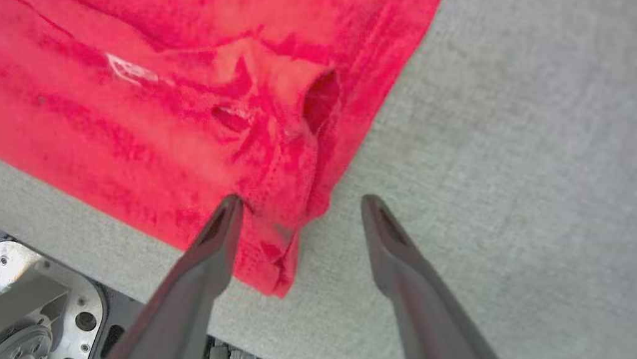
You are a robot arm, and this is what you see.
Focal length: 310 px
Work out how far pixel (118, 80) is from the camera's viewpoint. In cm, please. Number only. 11.0
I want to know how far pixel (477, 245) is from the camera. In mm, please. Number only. 130
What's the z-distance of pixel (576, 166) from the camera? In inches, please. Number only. 4.8
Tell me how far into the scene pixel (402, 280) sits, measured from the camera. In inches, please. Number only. 3.1
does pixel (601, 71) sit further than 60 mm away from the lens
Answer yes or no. yes
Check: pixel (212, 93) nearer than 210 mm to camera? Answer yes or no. yes
